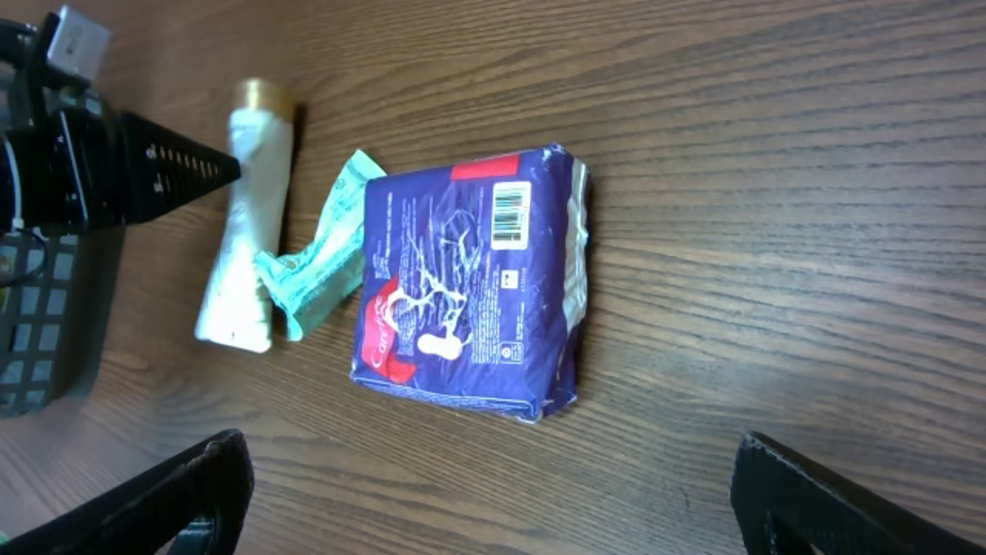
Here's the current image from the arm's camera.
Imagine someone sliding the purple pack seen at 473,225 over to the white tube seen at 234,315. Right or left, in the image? Left.
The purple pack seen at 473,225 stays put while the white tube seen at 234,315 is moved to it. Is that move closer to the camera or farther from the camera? Closer.
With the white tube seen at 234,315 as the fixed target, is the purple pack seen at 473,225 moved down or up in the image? Down.
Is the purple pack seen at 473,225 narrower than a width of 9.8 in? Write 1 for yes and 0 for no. 1
